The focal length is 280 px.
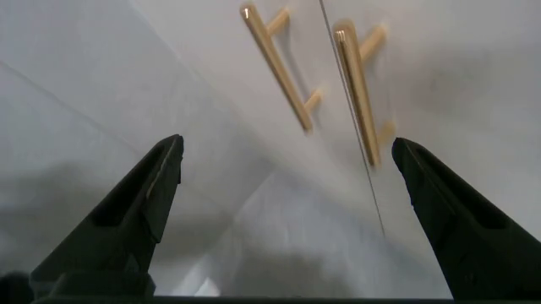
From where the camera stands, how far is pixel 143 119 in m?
0.579

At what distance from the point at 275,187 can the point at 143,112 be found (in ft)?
1.641

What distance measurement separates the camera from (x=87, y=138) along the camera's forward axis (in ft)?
1.737

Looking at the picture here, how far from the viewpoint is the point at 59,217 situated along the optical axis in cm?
56.5

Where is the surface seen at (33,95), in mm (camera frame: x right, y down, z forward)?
(-385, -91, 451)

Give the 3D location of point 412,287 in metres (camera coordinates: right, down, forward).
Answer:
(0.341, 0.325, 0.649)

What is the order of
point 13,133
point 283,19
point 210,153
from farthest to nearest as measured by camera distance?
point 210,153 → point 13,133 → point 283,19

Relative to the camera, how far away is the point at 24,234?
53.7 cm

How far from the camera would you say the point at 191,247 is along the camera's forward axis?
855 mm

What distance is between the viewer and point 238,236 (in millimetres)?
914

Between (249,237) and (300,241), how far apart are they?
17.3cm

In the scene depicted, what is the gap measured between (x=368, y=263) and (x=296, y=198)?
280mm

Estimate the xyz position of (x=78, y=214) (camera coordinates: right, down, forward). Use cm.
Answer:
(-40.6, 13.6, 58.7)

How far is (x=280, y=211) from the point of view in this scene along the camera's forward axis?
88.8 centimetres

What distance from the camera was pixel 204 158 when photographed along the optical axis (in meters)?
0.736

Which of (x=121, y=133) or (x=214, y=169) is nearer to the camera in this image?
(x=121, y=133)

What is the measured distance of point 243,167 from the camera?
84.2cm

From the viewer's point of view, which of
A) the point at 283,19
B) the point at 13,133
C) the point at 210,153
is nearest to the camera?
the point at 283,19

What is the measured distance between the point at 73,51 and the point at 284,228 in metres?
0.679

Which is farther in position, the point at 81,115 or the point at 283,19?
the point at 81,115

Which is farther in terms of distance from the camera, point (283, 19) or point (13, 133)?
point (13, 133)

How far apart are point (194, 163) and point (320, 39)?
57.0 centimetres

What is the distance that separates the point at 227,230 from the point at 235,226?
0.029m
